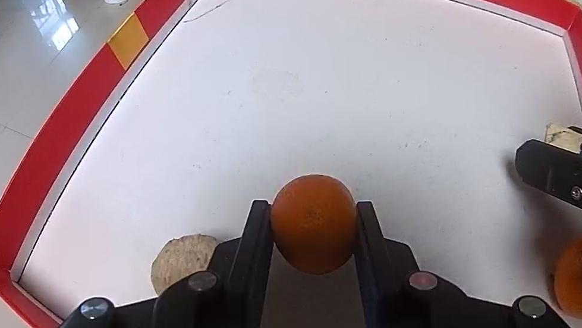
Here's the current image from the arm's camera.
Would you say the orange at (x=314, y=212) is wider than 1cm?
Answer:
Yes.
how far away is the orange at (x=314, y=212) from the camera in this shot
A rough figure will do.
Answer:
The distance from the camera to the orange at (x=314, y=212) is 10cm.
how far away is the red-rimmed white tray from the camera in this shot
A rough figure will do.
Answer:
The estimated depth of the red-rimmed white tray from the camera is 18cm.
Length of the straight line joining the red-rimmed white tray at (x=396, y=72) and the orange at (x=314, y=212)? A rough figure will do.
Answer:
distance from the red-rimmed white tray at (x=396, y=72) to the orange at (x=314, y=212) is roughly 11cm
